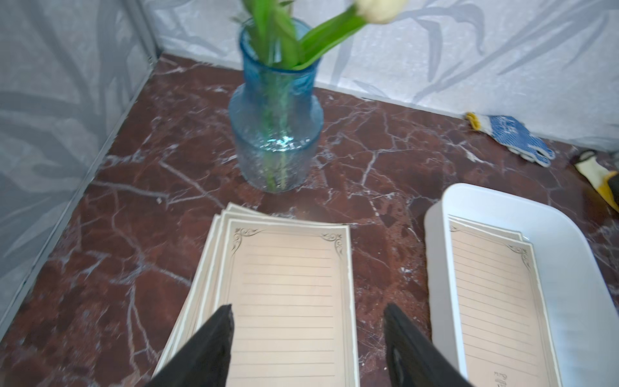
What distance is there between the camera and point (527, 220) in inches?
14.82

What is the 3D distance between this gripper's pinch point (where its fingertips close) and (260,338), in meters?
0.220

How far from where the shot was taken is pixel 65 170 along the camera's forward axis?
0.323m

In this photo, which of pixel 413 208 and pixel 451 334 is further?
pixel 413 208

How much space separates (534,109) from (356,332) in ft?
2.148

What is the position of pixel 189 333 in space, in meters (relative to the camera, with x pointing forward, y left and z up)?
(0.259, 0.142, -0.158)

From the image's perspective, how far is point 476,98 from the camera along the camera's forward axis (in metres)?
0.514

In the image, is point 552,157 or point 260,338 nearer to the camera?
point 260,338

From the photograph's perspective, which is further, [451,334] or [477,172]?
[477,172]

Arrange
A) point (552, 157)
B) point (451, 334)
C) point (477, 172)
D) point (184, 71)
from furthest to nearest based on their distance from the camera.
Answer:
point (552, 157), point (477, 172), point (184, 71), point (451, 334)

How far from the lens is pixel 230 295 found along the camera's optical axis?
0.283 m

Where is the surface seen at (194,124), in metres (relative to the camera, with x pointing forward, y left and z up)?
(0.380, 0.199, 0.112)

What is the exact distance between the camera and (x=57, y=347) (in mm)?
235

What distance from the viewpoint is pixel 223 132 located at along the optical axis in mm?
384

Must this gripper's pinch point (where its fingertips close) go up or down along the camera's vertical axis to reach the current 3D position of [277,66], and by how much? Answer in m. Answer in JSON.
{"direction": "up", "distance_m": 0.154}

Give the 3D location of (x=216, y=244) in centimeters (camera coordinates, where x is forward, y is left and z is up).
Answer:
(30.5, 12.9, -6.9)

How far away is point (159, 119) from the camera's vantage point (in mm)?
371

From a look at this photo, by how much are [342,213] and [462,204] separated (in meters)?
0.207

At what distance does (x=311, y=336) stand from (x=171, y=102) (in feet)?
1.395

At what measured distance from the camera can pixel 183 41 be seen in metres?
0.447

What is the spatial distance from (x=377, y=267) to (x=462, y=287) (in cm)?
13.9

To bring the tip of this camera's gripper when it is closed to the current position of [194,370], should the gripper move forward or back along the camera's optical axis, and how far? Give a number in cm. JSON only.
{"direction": "back", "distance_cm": 3.1}

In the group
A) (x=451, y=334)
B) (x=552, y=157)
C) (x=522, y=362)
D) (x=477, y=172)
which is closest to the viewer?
(x=451, y=334)

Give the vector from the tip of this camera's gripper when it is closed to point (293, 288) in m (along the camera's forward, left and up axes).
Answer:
(0.205, 0.020, -0.074)

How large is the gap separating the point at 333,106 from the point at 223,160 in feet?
0.814

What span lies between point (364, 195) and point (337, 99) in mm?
215

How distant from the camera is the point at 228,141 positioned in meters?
0.379
